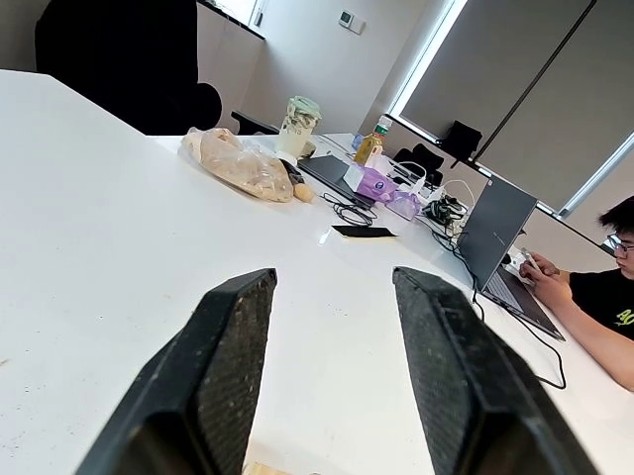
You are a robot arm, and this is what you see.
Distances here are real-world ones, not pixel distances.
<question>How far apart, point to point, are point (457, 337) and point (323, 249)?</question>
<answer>~44.2 centimetres</answer>
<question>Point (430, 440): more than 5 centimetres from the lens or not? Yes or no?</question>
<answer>yes</answer>
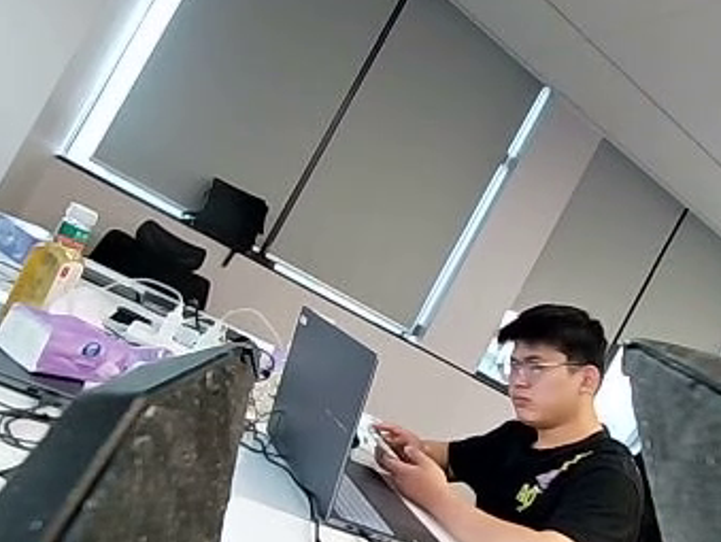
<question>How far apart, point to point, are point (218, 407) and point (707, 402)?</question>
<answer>~6.3 centimetres</answer>
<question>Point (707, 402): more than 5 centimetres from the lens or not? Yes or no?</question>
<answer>yes</answer>
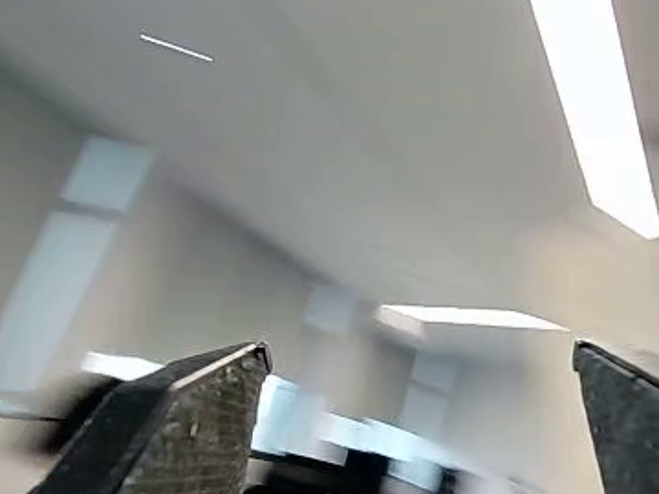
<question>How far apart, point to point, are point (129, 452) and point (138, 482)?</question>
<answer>~0.4 centimetres</answer>
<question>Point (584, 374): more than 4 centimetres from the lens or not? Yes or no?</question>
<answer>yes</answer>
